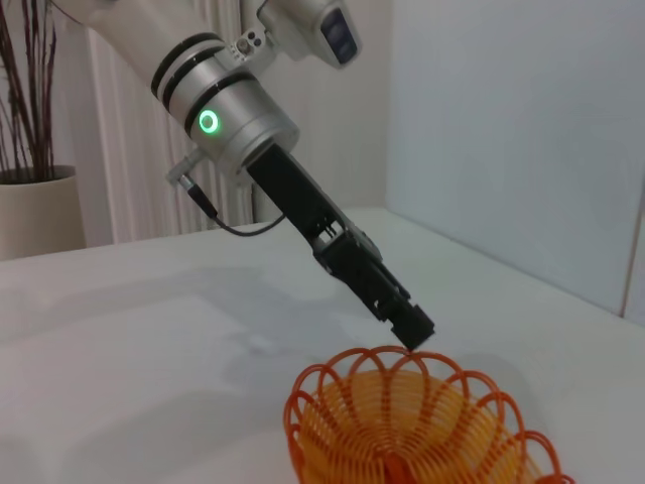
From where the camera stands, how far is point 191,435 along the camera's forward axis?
37.4cm

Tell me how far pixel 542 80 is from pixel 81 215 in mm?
1660

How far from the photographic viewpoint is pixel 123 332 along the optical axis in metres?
0.510

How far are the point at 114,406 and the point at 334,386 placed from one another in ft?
0.502

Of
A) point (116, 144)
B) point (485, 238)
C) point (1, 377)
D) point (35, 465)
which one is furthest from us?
point (116, 144)

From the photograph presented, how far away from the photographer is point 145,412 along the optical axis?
39.8 cm

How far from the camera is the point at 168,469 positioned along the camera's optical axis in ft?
1.131

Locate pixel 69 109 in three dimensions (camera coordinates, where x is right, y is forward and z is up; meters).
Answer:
(-0.809, 1.918, 0.418)

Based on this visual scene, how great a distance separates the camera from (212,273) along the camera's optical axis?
2.076ft

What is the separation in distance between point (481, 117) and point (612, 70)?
6.71 inches

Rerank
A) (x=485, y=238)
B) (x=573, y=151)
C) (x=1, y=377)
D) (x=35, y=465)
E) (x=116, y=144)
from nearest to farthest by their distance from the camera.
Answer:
1. (x=35, y=465)
2. (x=1, y=377)
3. (x=573, y=151)
4. (x=485, y=238)
5. (x=116, y=144)

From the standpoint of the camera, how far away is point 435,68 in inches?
28.59

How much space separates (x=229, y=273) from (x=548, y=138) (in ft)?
1.113

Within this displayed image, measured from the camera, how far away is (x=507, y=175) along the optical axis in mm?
631

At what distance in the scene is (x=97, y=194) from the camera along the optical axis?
191.2cm

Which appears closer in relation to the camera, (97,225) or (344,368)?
(344,368)

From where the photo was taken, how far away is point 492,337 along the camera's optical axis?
48.8cm

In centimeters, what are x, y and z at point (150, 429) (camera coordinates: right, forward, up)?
(-11.0, 38.1, -11.5)

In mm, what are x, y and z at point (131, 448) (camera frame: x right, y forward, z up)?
(-116, 363, -121)

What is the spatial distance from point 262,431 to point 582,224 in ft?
1.131

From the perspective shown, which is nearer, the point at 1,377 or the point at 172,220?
the point at 1,377

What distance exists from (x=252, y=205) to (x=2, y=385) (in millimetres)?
1727
